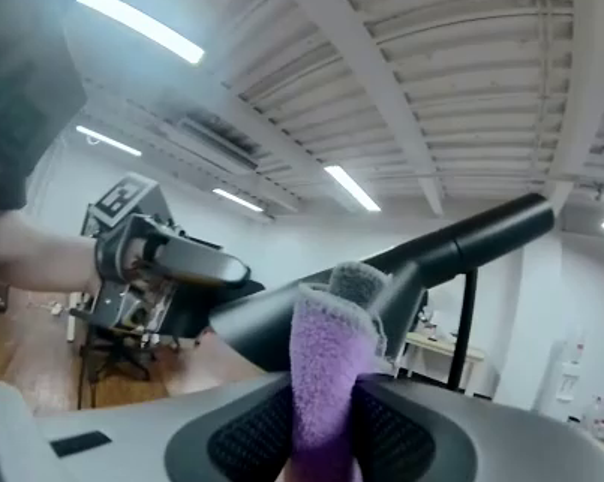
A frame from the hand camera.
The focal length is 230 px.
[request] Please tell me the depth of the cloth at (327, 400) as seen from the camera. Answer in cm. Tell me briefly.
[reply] In camera coordinates, the cloth at (327, 400) has a depth of 8cm.
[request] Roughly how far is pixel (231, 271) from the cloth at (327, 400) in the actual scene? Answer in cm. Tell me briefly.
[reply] Taking depth into account, pixel (231, 271) and the cloth at (327, 400) are 13cm apart.
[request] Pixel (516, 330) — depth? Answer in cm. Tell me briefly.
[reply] The camera is separated from pixel (516, 330) by 192cm.
